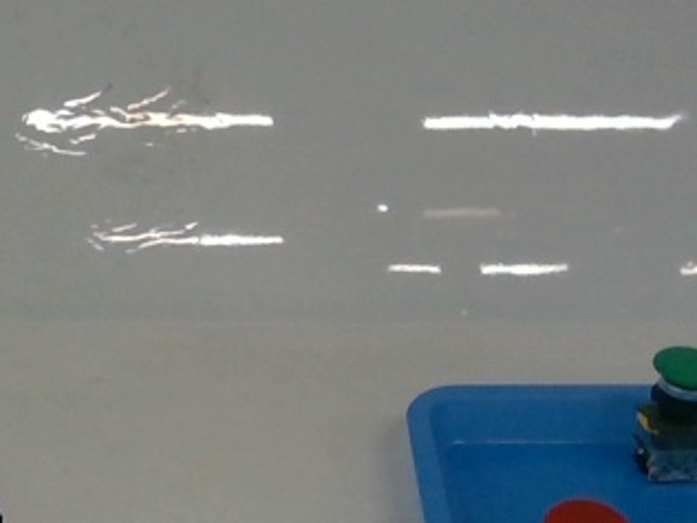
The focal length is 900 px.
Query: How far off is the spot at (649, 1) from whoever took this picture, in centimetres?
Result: 70.4
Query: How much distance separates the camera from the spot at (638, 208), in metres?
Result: 0.715
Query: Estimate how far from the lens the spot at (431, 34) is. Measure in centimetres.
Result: 69.6
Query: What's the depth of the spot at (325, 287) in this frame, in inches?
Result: 27.7
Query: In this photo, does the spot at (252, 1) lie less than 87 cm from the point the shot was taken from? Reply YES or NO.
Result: YES
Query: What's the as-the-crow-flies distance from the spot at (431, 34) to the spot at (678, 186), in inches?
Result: 8.9
